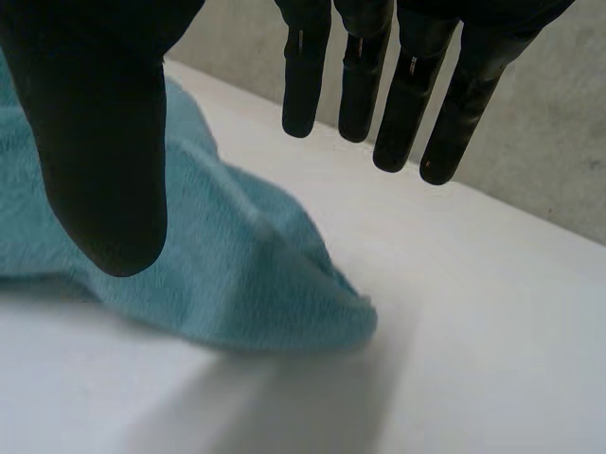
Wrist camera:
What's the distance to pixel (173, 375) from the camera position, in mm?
209 mm or so.
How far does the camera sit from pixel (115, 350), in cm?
The depth is 21.1 cm.
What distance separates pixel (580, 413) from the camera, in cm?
26.9 cm.
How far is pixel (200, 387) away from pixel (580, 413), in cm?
Roughly 27.1 cm.
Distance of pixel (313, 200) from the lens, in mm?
About 432 mm from the camera.
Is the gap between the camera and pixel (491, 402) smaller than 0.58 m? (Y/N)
Y
